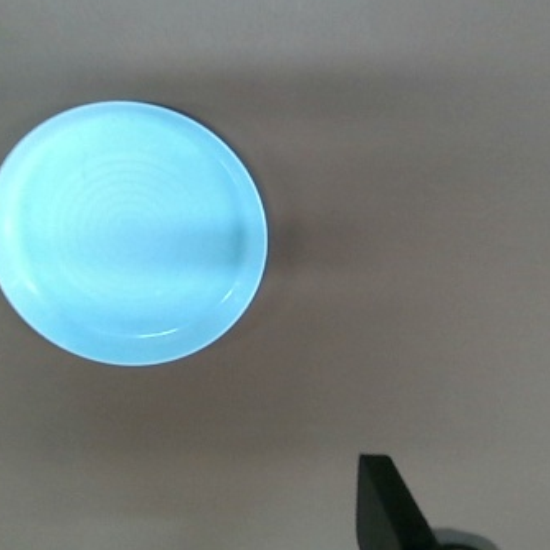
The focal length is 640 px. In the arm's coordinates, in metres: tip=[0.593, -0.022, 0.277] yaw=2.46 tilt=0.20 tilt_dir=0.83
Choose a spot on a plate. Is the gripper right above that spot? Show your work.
Plate: at (127, 233)
Going straight down, the gripper lands at: (202, 199)
Offset right in the image ≈ -0.053 m
Offset up in the image ≈ -0.024 m
Image right, in the arm's axes = (cos(yaw), sin(yaw)) = (cos(2.46), sin(2.46)) = (-0.777, 0.630)
Image up, in the arm's axes = (-sin(yaw), cos(yaw)) = (-0.630, -0.777)
Move = offset right · image right + offset up · image up = -0.053 · (-0.777, 0.630) + (-0.024) · (-0.630, -0.777) = (0.056, -0.015) m
New position = tip + move = (0.593, -0.022) + (0.056, -0.015) = (0.649, -0.037) m
Distance to move = √(0.056² + (-0.015)²) = 0.058 m
Lined up (within 0.02 m)? 0.058 ≥ 0.02, so no
